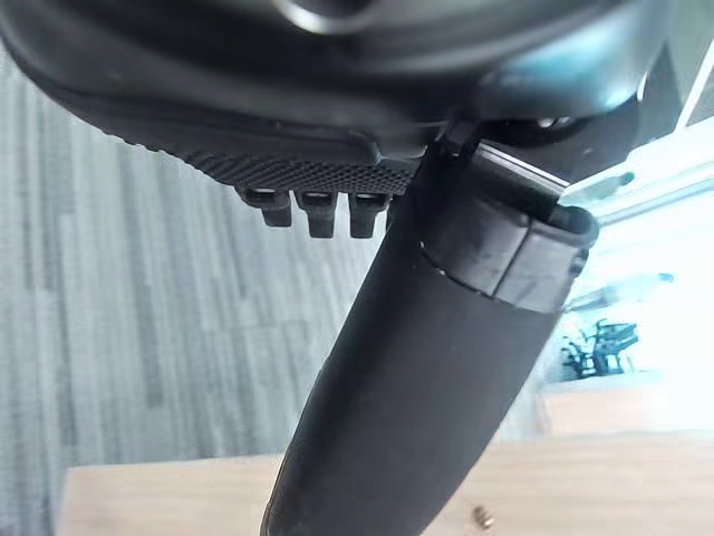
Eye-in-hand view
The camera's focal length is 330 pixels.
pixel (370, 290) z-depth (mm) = 61
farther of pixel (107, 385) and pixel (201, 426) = pixel (201, 426)
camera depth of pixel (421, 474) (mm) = 62
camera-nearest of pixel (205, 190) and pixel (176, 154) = pixel (176, 154)
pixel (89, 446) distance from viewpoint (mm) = 537
